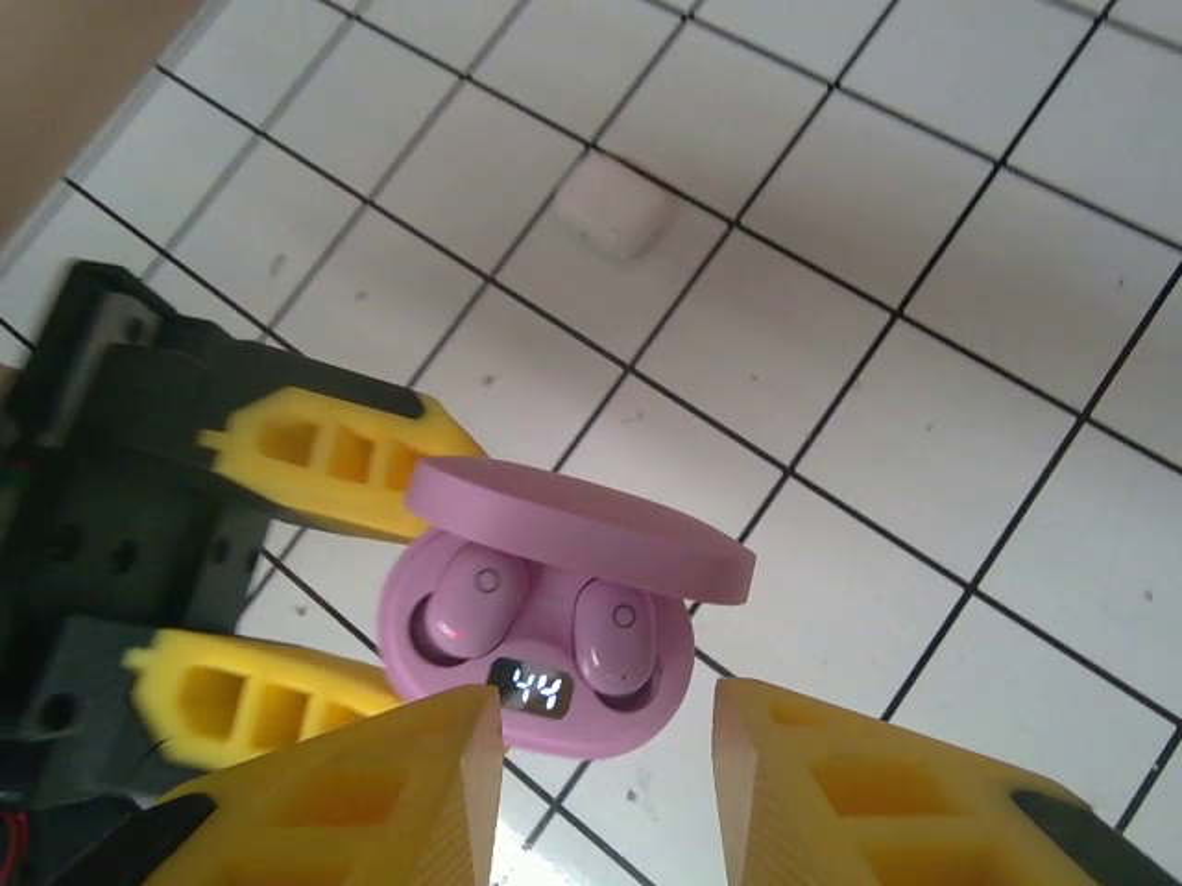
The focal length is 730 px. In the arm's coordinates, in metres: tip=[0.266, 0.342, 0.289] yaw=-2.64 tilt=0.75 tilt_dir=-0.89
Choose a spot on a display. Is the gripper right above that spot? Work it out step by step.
Display: at (536, 691)
Where the gripper would land: (643, 700)
Offset right in the picture ≈ -0.018 m
Offset up in the picture ≈ 0.002 m
Picture right, in the arm's axes = (cos(yaw), sin(yaw)) = (cos(-2.64), sin(-2.64)) = (-0.877, -0.481)
Picture up, in the arm's axes = (-sin(yaw), cos(yaw)) = (0.481, -0.877)
Move = offset right · picture right + offset up · picture up = -0.018 · (-0.877, -0.481) + 0.002 · (0.481, -0.877) = (0.017, 0.007) m
Target = tip + move = (0.266, 0.342) + (0.017, 0.007) = (0.283, 0.349) m
Distance to move = √(0.017² + 0.007²) = 0.018 m
Lined up (within 0.02 m)? 0.018 < 0.02, so yes
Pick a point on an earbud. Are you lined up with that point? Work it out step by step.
Earbud: at (614, 613)
Where the gripper would land: (643, 700)
Offset right in the picture ≈ -0.004 m
Offset up in the picture ≈ 0.015 m
Picture right, in the arm's axes = (cos(yaw), sin(yaw)) = (cos(-2.64), sin(-2.64)) = (-0.877, -0.481)
Picture up, in the arm's axes = (-sin(yaw), cos(yaw)) = (0.481, -0.877)
Move = offset right · picture right + offset up · picture up = -0.004 · (-0.877, -0.481) + 0.015 · (0.481, -0.877) = (0.011, -0.011) m
Target = tip + move = (0.266, 0.342) + (0.011, -0.011) = (0.277, 0.331) m
Distance to move = √(0.011² + (-0.011)²) = 0.016 m
Lined up (within 0.02 m)? 0.016 < 0.02, so yes
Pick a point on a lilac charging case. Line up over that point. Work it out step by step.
Lilac charging case: at (577, 530)
Where the gripper would land: (643, 700)
Offset right in the picture ≈ -0.004 m
Offset up in the picture ≈ 0.025 m
Picture right, in the arm's axes = (cos(yaw), sin(yaw)) = (cos(-2.64), sin(-2.64)) = (-0.877, -0.481)
Picture up, in the arm's axes = (-sin(yaw), cos(yaw)) = (0.481, -0.877)
Move = offset right · picture right + offset up · picture up = -0.004 · (-0.877, -0.481) + 0.025 · (0.481, -0.877) = (0.016, -0.020) m
Target = tip + move = (0.266, 0.342) + (0.016, -0.020) = (0.282, 0.322) m
Distance to move = √(0.016² + (-0.020)²) = 0.026 m
Lined up before the move (within 0.02 m)? 0.026 ≥ 0.02, so no
